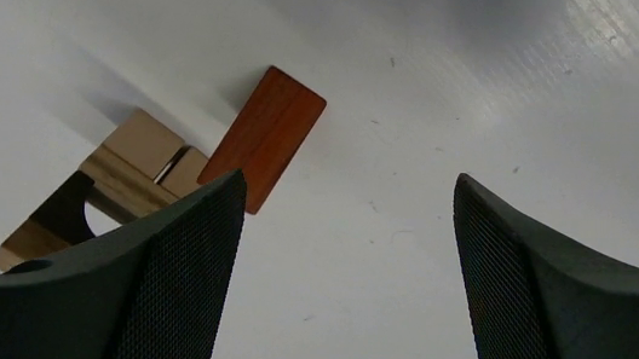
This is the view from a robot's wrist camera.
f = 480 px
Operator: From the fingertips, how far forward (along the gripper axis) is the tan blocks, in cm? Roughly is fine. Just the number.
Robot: 6
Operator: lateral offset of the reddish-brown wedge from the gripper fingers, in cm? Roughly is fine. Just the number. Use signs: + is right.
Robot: -4
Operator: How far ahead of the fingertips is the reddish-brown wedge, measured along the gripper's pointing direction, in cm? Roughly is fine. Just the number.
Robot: 5
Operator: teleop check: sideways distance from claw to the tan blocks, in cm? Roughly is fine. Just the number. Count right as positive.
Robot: -11
